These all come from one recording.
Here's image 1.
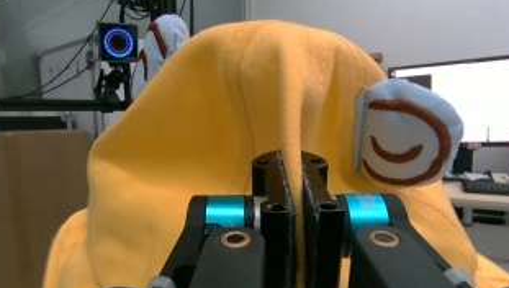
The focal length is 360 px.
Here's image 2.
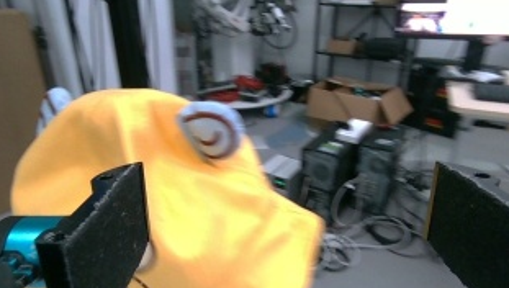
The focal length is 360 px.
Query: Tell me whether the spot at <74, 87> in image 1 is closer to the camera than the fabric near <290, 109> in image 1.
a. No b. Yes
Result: a
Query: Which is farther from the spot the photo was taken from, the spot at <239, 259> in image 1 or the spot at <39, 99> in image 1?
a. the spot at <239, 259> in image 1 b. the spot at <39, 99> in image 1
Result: b
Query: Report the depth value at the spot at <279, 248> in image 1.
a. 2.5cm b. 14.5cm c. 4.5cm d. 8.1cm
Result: d
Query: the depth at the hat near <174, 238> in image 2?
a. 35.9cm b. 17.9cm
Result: b
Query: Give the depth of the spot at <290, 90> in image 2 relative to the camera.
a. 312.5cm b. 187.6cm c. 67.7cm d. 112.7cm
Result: a
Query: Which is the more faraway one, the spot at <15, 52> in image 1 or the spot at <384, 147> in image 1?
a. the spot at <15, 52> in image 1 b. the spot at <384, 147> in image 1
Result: a
